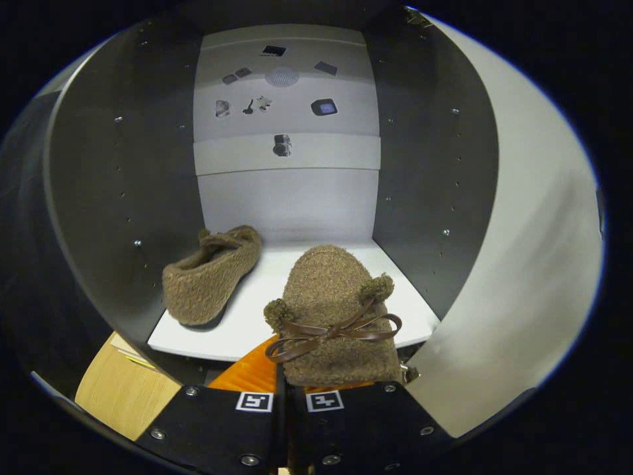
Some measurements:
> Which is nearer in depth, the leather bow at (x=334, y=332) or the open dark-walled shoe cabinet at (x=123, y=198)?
the leather bow
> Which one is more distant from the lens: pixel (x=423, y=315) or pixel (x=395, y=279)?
Pixel (x=395, y=279), I'd say.
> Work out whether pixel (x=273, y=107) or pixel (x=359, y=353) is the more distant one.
Pixel (x=273, y=107) is further away.
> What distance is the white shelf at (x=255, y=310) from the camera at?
Depth: 23.4 cm.
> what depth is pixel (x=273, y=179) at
Its depth is about 37.4 cm.
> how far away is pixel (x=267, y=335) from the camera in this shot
Estimated at 19.7 cm.
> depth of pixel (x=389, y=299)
Looks like 26.1 cm.
